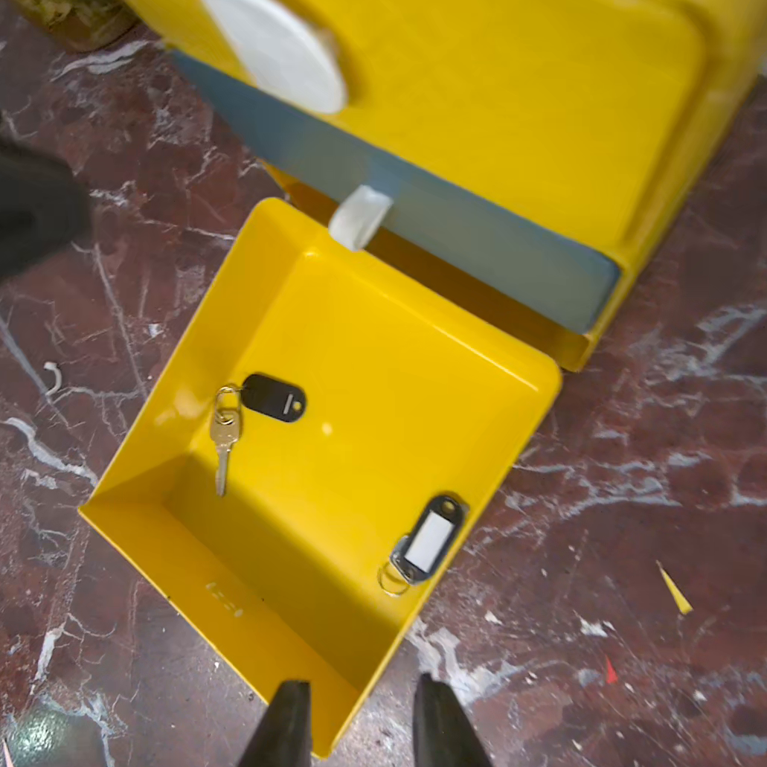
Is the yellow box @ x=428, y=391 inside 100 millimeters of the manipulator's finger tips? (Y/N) N
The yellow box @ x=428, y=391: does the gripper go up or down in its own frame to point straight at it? down
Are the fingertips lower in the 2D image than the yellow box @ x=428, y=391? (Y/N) Y
